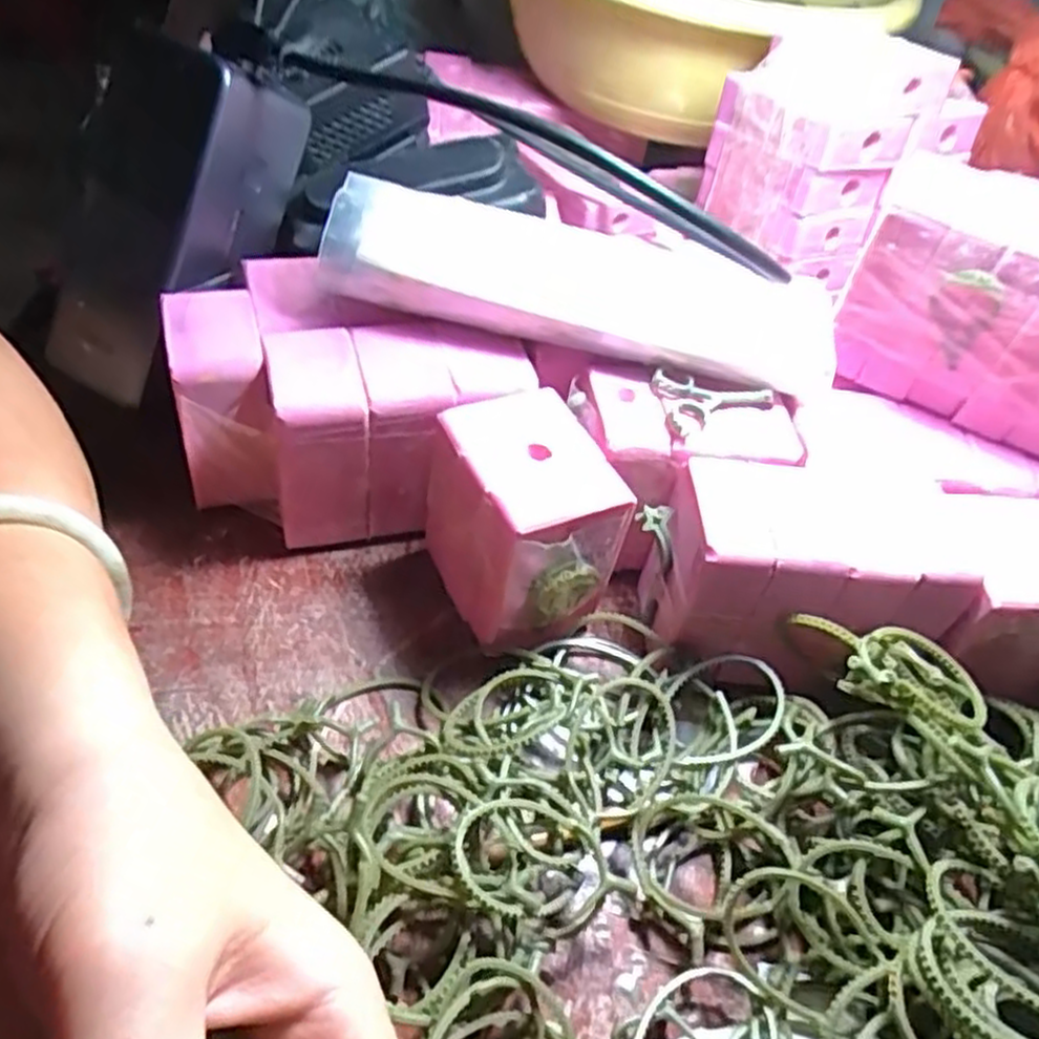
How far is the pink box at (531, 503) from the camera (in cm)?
28.0
